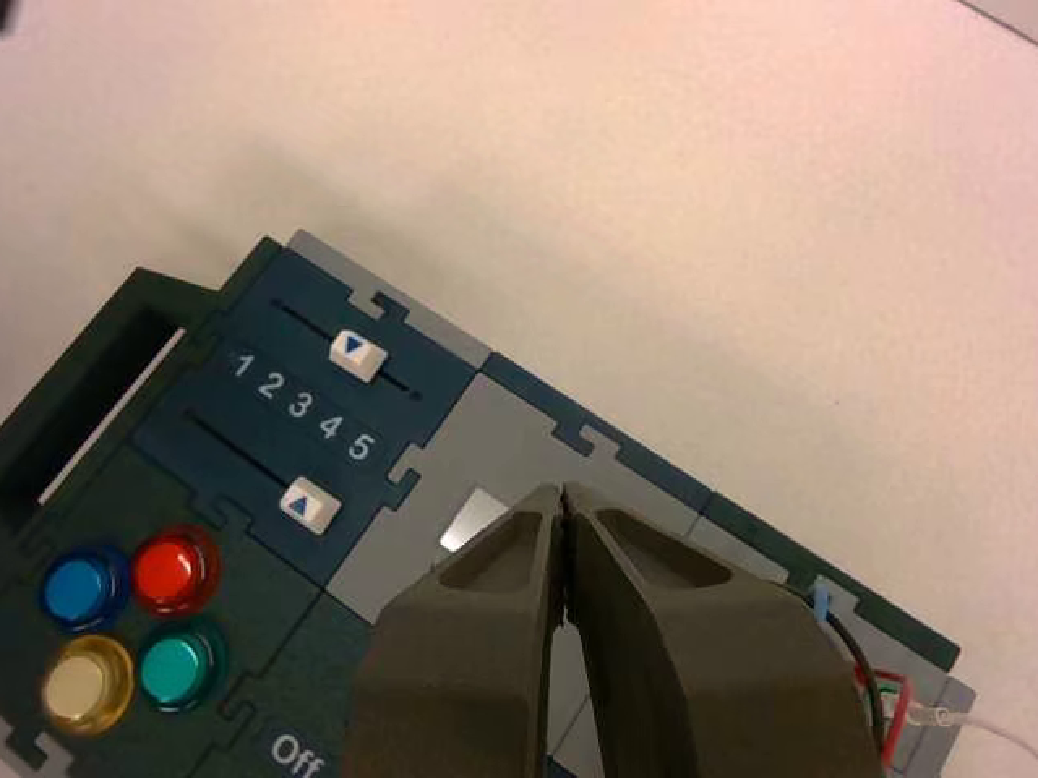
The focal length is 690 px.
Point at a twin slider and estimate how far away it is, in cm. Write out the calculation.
Pixel: (312, 508)
Endpoints: (286, 490), (332, 520)
Span in pixels = sqrt((332 - 286)^2 + (520 - 490)^2) = 55 px
Actual span: about 1.9 cm
Depth = focal length * actual span / span in pixels = 690 * 1.9 / 55 = 23.8 cm
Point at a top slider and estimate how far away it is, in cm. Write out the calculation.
Pixel: (360, 355)
Endpoints: (334, 340), (378, 368)
Span in pixels = sqrt((378 - 334)^2 + (368 - 340)^2) = 52 px
Actual span: about 1.9 cm
Depth = focal length * actual span / span in pixels = 690 * 1.9 / 52 = 25.2 cm
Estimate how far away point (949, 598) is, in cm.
31.8
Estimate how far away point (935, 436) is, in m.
0.338
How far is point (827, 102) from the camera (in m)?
0.391
